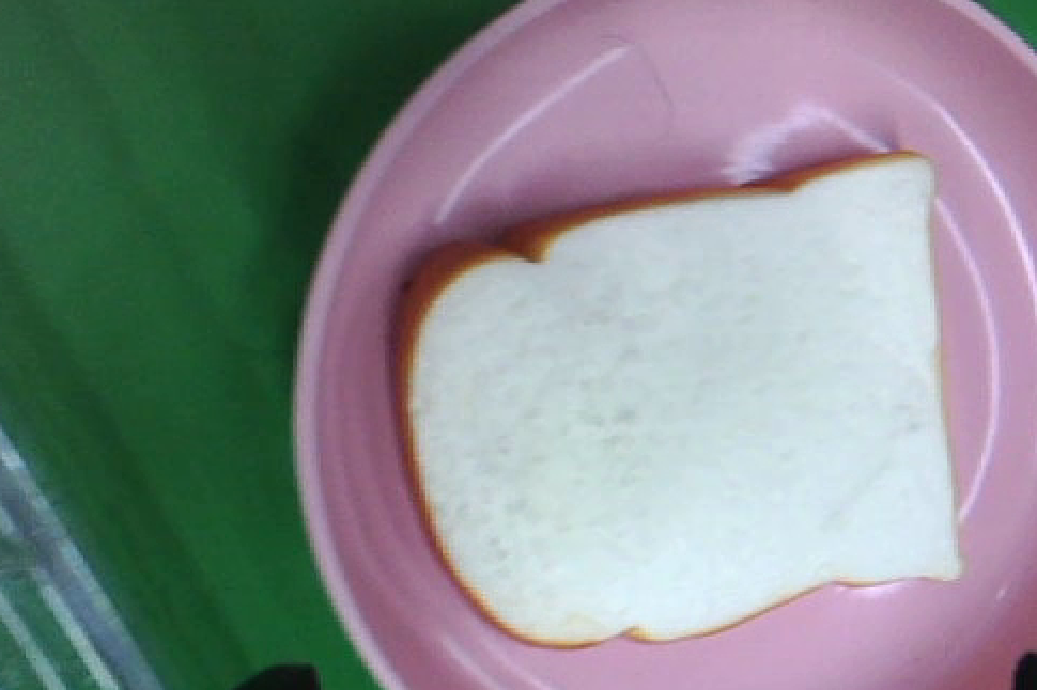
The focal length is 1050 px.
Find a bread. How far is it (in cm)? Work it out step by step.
Pixel: (672, 398)
Endpoints: (412, 465), (940, 365)
Span in pixels = sqrt((940 - 412)**2 + (465 - 365)**2) = 537 px
Actual span ~ 12.6 cm
Depth = focal length * actual span / span in pixels = 1050 * 12.6 / 537 = 24.6 cm
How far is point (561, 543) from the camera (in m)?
0.235
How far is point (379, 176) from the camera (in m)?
0.198
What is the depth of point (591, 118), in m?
0.230
